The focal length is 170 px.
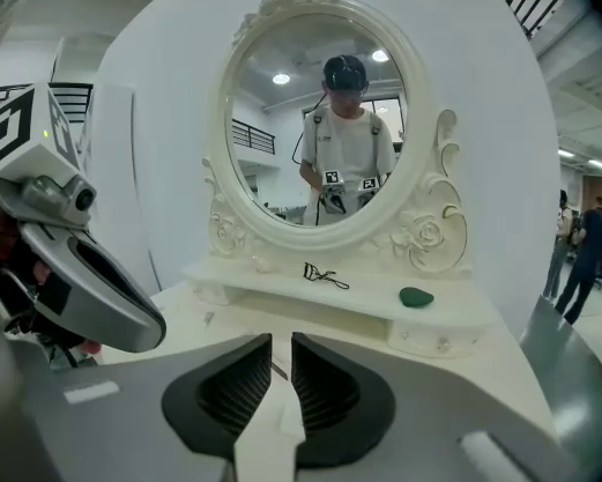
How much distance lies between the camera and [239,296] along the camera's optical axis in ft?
1.507

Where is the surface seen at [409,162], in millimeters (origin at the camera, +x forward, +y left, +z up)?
(283, -199, 142)

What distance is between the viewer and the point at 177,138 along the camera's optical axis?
21.30 inches

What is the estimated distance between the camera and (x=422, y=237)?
295 millimetres

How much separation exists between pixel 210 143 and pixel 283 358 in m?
0.571

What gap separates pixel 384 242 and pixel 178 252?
84.5cm

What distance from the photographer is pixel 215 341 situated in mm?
299

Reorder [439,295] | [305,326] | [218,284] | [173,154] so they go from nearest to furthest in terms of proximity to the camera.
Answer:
[439,295] → [305,326] → [218,284] → [173,154]

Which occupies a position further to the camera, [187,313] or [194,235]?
[194,235]

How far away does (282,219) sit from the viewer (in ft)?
1.485

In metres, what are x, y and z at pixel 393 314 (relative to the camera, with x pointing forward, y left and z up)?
(0.242, -0.144, -0.111)

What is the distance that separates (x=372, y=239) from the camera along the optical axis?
351 millimetres

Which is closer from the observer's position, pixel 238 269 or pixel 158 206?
pixel 238 269

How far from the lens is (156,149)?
0.611 m

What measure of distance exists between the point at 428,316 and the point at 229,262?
488 millimetres

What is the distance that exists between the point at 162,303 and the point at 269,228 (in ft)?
1.362

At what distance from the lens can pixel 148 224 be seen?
0.789 meters

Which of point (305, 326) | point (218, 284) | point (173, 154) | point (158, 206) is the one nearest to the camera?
point (305, 326)

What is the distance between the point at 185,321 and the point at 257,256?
0.844 feet

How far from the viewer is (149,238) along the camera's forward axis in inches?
32.38

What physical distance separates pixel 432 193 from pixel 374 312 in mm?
236

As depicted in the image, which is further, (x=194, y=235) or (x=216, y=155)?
(x=194, y=235)

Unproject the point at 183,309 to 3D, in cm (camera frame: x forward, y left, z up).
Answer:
(40.1, 32.7, -19.2)
